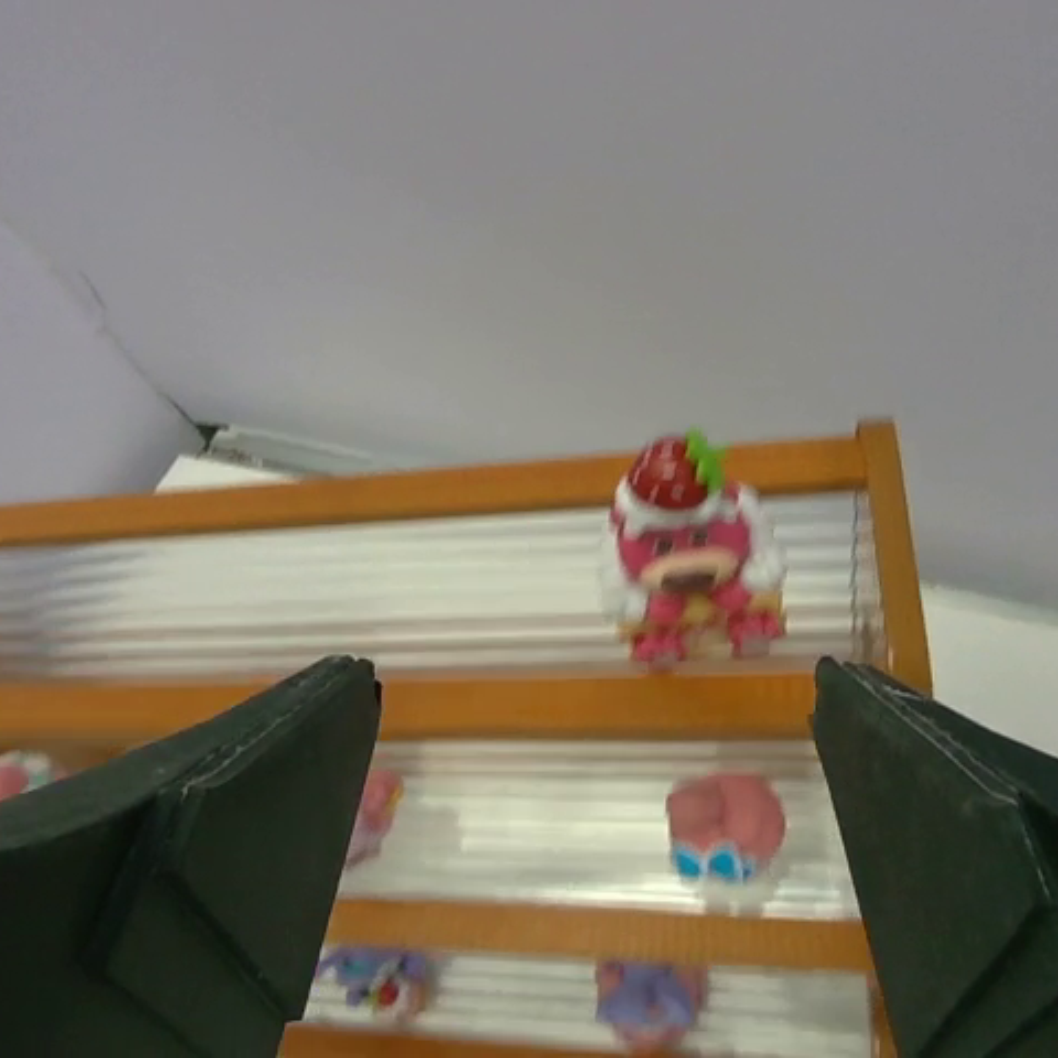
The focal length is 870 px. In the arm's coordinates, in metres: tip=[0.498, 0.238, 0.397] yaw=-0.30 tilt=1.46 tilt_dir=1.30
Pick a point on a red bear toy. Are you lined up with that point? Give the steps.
Red bear toy: at (691, 552)
Going straight down, the gripper lands at: (704, 880)
Gap right in the image ≈ 0.014 m
Gap up in the image ≈ 0.053 m
Image right, in the arm's axes = (cos(yaw), sin(yaw)) = (cos(-0.30), sin(-0.30)) = (0.955, -0.296)
Image up, in the arm's axes = (-sin(yaw), cos(yaw)) = (0.296, 0.955)
Move = gap right × image right + gap up × image up = 0.014 × (0.955, -0.296) + 0.053 × (0.296, 0.955) = (0.029, 0.046) m
Target = tip + move = (0.498, 0.238) + (0.029, 0.046) = (0.527, 0.284) m
Distance to move = √(0.029² + 0.046²) = 0.054 m
Lined up (within 0.02 m)? 0.054 ≥ 0.02, so no
